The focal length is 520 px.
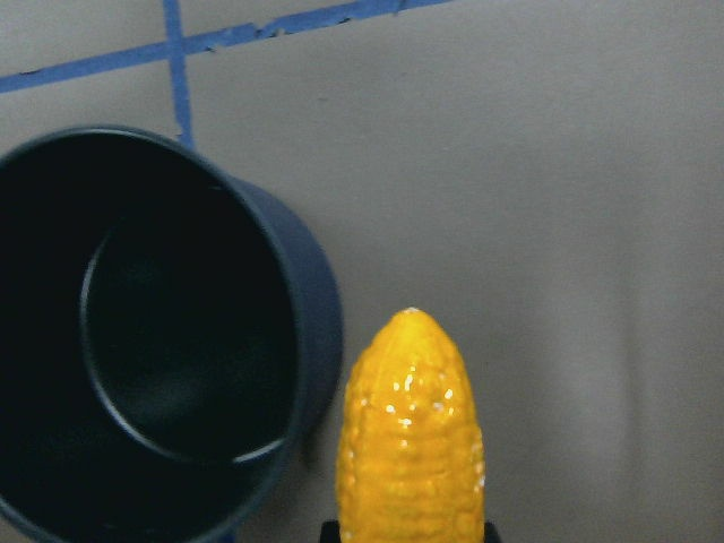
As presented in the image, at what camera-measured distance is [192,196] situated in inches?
11.38

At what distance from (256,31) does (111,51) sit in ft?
0.293

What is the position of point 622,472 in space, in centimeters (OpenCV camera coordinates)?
(12.4, 9.7, 25.1)

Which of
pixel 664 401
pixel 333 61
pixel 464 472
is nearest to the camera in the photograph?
pixel 464 472

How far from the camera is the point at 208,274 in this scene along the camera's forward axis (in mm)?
290

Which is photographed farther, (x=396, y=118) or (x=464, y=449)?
(x=396, y=118)

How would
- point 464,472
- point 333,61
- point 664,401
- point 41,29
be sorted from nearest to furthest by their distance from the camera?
point 464,472 → point 664,401 → point 333,61 → point 41,29

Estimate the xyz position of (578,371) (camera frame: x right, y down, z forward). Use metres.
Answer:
(0.104, 0.049, 0.254)

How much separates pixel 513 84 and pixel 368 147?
7.8cm

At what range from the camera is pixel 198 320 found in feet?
0.958

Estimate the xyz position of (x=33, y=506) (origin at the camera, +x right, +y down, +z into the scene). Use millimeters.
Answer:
(-145, 104, 228)

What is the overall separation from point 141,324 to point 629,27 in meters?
0.295

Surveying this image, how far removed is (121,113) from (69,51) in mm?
52

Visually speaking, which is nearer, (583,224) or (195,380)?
(583,224)

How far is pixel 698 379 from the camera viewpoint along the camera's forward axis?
24.3 centimetres

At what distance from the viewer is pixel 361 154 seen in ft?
0.895

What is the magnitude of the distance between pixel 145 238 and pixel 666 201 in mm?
270

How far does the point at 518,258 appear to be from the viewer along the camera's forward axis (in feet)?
0.847

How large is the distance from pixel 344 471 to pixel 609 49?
229mm

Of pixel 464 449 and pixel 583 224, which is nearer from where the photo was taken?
pixel 464 449

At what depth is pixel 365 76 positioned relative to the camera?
272mm

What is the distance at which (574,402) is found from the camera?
254 millimetres

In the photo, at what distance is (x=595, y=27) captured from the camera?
0.249m
